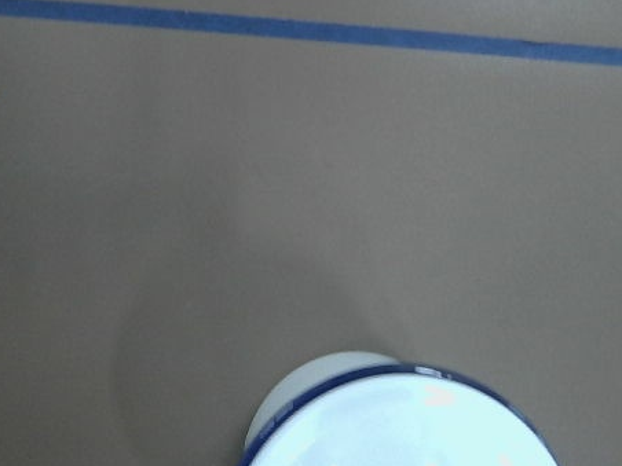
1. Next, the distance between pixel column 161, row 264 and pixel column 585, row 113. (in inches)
8.6 in
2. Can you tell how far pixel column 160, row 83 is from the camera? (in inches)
11.7 in
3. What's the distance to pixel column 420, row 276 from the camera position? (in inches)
11.8 in
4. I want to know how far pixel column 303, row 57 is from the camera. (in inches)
11.9 in
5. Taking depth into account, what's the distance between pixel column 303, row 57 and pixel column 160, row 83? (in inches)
2.7 in
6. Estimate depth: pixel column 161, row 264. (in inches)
11.4 in
